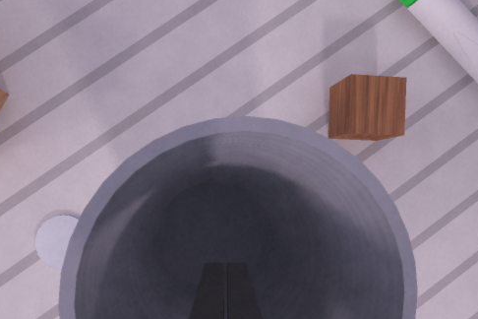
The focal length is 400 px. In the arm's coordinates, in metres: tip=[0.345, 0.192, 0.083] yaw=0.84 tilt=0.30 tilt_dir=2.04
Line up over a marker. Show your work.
Marker: pixel (465, 38)
Spot straight below the gripper: (206, 248)
Gap right in the picture: about 0.115 m
Gap up in the picture: about 0.091 m
Picture right, in the arm's axes = (cos(yaw), sin(yaw)) = (cos(0.84), sin(0.84)) = (0.667, 0.745)
Picture up, in the arm's axes = (-sin(yaw), cos(yaw)) = (-0.745, 0.667)
Move = gap right * picture right + gap up * picture up = 0.115 * (0.667, 0.745) + 0.091 * (-0.745, 0.667) = (0.009, 0.146) m
Goal = tip + move = (0.345, 0.192) + (0.009, 0.146) = (0.354, 0.338) m
Distance to move = sqrt(0.009^2 + 0.146^2) = 0.146 m
Lined up before the move (within 0.02 m)? 0.146 >= 0.02, so no
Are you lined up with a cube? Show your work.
Cube: pixel (367, 107)
Spot straight below the gripper: (206, 248)
Gap right in the picture: about 0.064 m
Gap up in the picture: about 0.059 m
Picture right, in the arm's axes = (cos(yaw), sin(yaw)) = (cos(0.84), sin(0.84)) = (0.667, 0.745)
Picture up, in the arm's axes = (-sin(yaw), cos(yaw)) = (-0.745, 0.667)
Move = gap right * picture right + gap up * picture up = 0.064 * (0.667, 0.745) + 0.059 * (-0.745, 0.667) = (-0.001, 0.087) m
Goal = tip + move = (0.345, 0.192) + (-0.001, 0.087) = (0.344, 0.279) m
Distance to move = sqrt((-0.001)^2 + 0.087^2) = 0.087 m
Lined up (within 0.02 m)? 0.087 >= 0.02, so no
